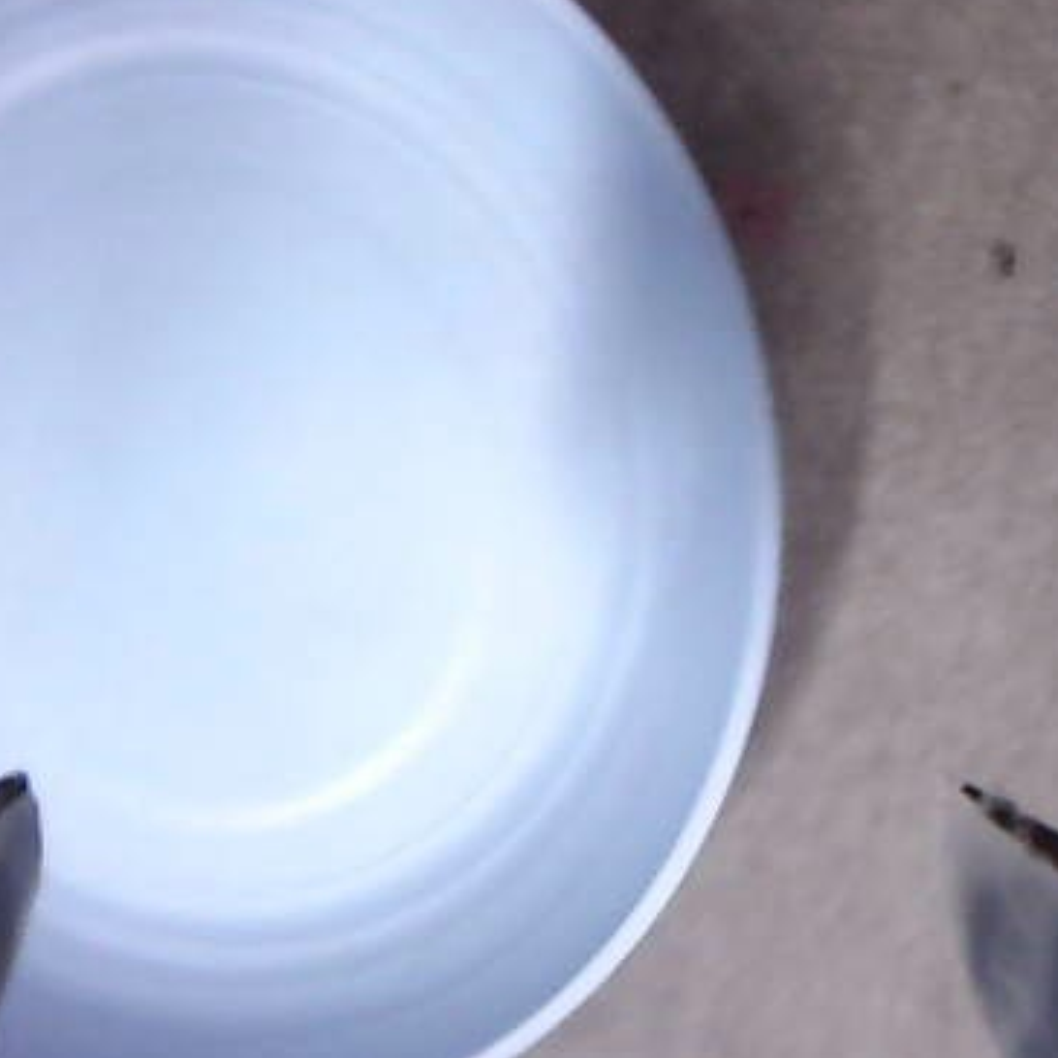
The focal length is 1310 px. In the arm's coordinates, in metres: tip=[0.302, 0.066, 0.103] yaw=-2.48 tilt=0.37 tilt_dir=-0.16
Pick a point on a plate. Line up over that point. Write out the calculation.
Plate: at (175, 373)
Going straight down, the gripper lands at: (664, 688)
Gap right in the image ≈ -0.084 m
Gap up in the image ≈ 0.050 m
Image right, in the arm's axes = (cos(yaw), sin(yaw)) = (cos(-2.48), sin(-2.48)) = (-0.789, -0.614)
Image up, in the arm's axes = (-sin(yaw), cos(yaw)) = (0.614, -0.789)
Move = gap right · image right + gap up · image up = -0.084 · (-0.789, -0.614) + 0.050 · (0.614, -0.789) = (0.097, 0.012) m
New position = tip + move = (0.302, 0.066) + (0.097, 0.012) = (0.399, 0.078) m
Length of the move = √(0.097² + 0.012²) = 0.098 m
Already lined up (within 0.02 m)? 0.098 ≥ 0.02, so no
